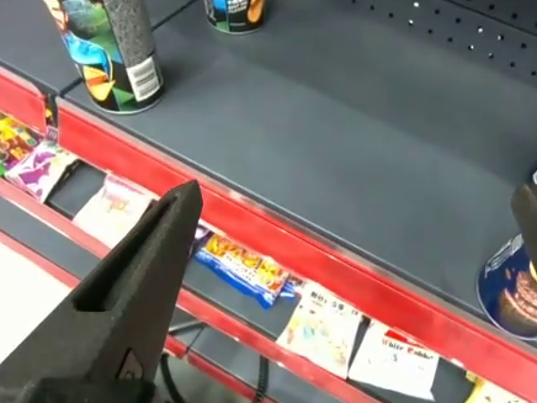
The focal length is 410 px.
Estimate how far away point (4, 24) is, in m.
0.42
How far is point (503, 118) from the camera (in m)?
0.42
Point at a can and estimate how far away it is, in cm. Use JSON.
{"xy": [99, 12], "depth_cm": 28.5}
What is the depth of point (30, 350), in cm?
6.9
